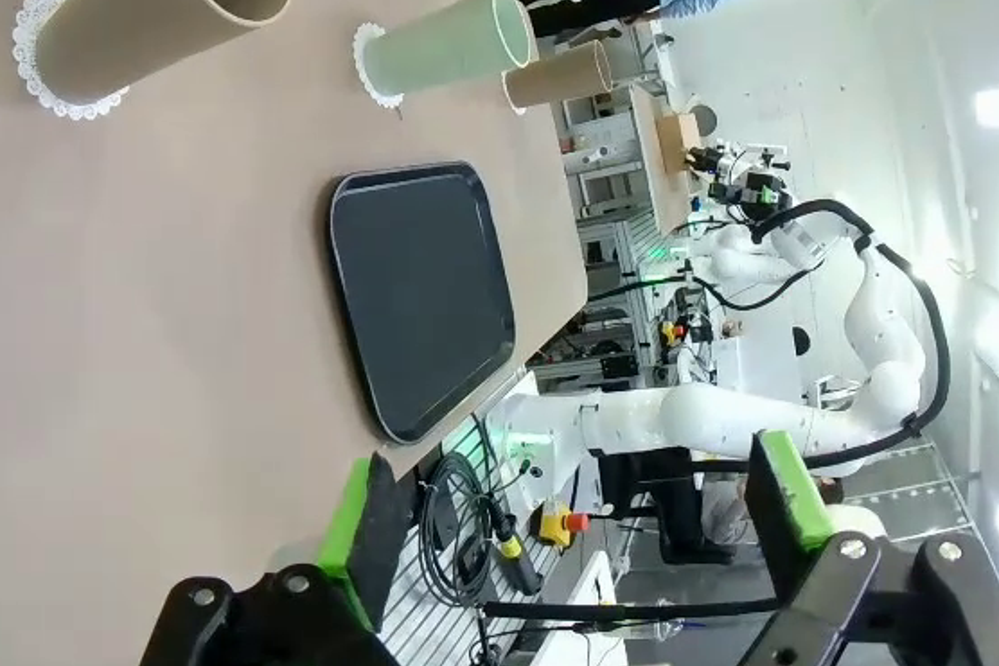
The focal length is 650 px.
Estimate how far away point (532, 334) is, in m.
0.969
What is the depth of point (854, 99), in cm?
448.3
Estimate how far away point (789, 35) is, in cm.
457.2
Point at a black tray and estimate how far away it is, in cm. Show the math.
Pixel: (423, 291)
Edge pixels: (394, 170), (451, 408)
Size in pixels = √((451 − 394)² + (408 − 170)²) = 245 px
Actual size ≈ 26.2 cm
Depth = focal length × actual size ÷ size in pixels = 650 × 26.2 ÷ 245 = 69.5 cm
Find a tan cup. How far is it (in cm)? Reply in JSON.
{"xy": [124, 13], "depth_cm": 25.4}
